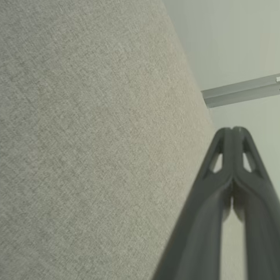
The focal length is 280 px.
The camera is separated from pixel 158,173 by 28.7 cm.
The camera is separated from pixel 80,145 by 21.3 cm.
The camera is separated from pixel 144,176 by 26.5 cm.
